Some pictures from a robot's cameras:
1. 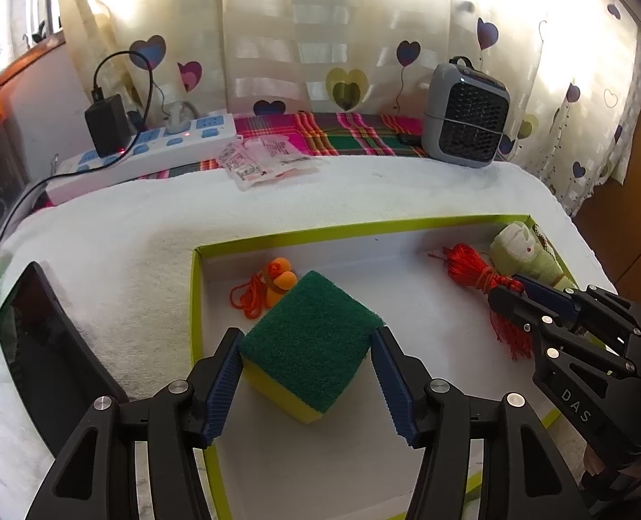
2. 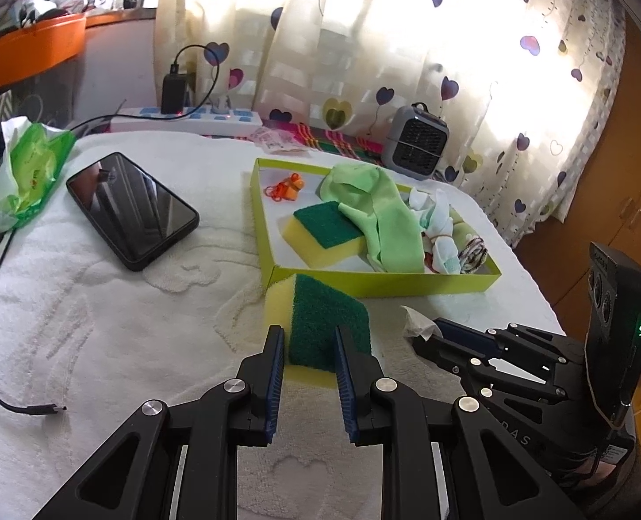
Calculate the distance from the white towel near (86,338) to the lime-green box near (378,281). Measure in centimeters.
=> Approx. 21.6cm.
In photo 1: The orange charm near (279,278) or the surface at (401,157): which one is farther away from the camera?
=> The surface at (401,157).
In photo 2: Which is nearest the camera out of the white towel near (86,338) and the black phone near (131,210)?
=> The white towel.
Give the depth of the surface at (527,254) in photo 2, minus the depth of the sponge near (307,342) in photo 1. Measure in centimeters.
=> 78.2cm.
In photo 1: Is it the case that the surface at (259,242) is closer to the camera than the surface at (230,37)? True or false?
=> True.
